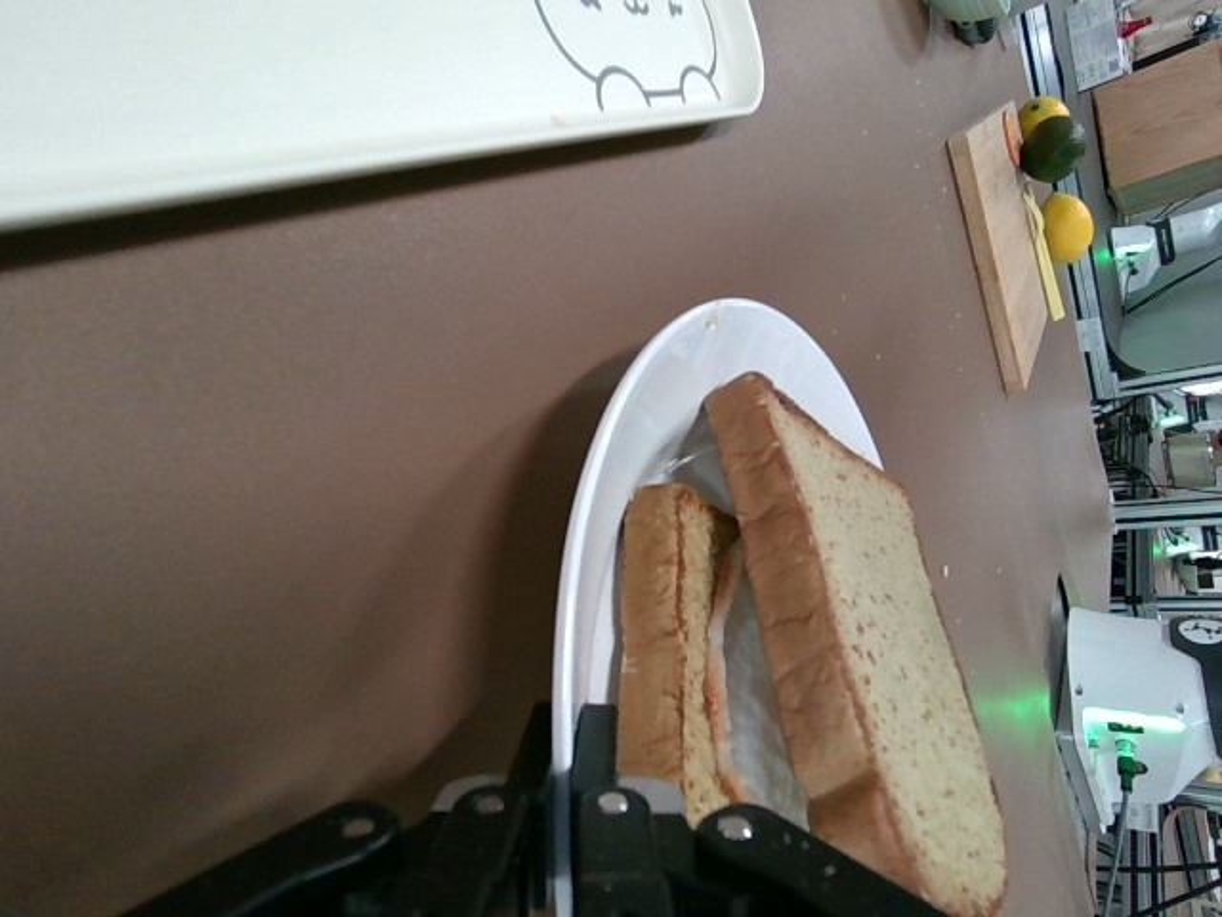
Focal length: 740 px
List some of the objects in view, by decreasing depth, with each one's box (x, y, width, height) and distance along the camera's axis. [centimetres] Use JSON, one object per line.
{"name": "yellow lemon", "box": [1041, 193, 53, 71], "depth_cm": 92.2}
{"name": "yellow knife", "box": [1023, 183, 42, 138], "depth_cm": 87.1}
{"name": "yellow lemon", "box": [1018, 96, 53, 43], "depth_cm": 86.5}
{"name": "green avocado", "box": [1020, 115, 66, 68], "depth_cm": 82.9}
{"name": "wooden cutting board", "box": [947, 103, 101, 289], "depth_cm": 69.2}
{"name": "bread slice", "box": [617, 483, 120, 342], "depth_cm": 18.4}
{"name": "bread slice", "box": [705, 373, 301, 544], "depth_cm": 17.0}
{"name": "white tray", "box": [0, 0, 764, 229], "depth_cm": 12.2}

